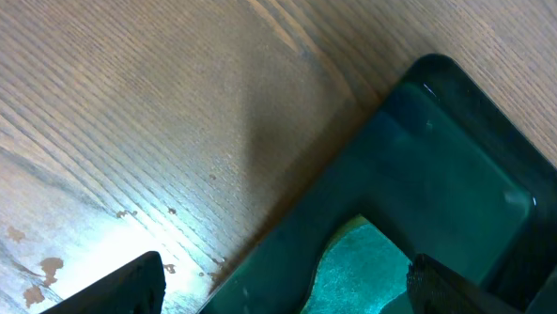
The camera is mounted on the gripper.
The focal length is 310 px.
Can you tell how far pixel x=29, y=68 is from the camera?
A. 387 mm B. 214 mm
B
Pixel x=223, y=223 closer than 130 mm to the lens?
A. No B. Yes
A
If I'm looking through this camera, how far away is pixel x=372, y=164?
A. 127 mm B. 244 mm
B
